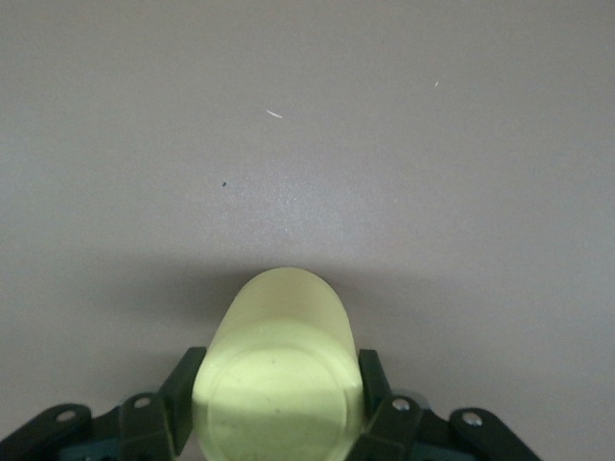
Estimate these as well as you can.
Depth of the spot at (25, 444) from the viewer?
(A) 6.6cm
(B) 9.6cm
B
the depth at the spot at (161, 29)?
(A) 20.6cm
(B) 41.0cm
A
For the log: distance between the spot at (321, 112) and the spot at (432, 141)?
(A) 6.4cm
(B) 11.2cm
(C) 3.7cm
A
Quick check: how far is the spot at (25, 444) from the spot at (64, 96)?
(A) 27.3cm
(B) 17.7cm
B
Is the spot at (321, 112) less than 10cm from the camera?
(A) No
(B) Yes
A
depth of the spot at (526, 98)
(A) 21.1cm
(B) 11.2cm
A
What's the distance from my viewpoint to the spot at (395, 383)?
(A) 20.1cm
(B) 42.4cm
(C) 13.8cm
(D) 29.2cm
A
